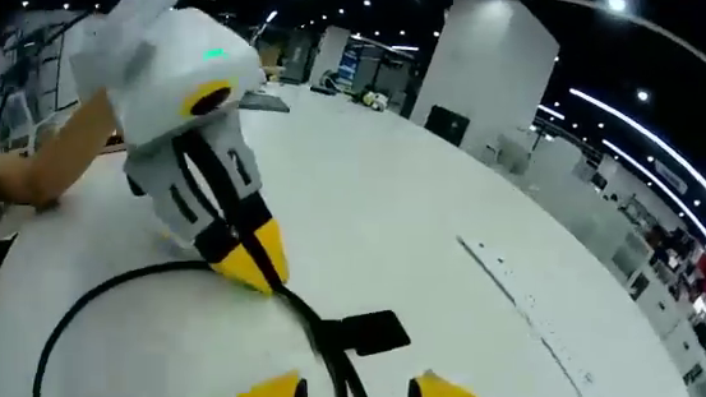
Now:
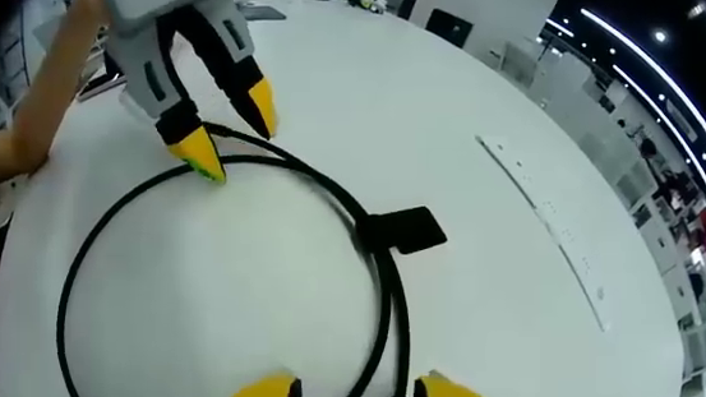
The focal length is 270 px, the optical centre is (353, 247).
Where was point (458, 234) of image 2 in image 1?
[425, 335]
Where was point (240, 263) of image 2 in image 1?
[205, 346]
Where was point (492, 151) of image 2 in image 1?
[472, 250]
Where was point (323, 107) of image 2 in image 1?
[306, 210]
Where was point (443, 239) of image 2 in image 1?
[406, 341]
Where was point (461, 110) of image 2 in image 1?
[444, 211]
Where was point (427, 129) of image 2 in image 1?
[405, 232]
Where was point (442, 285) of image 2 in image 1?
[400, 386]
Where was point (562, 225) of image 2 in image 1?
[545, 315]
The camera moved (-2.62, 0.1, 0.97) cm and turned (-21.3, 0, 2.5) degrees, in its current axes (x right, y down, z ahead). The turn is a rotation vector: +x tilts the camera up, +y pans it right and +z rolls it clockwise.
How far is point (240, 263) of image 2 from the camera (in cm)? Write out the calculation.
Match in image 1: (205, 346)
Lens distortion: too large to triangulate
Depth ≈ 14.9 cm
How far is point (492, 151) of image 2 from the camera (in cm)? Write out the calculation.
Match in image 1: (472, 250)
Lens distortion: too large to triangulate
Depth ≈ 30.3 cm
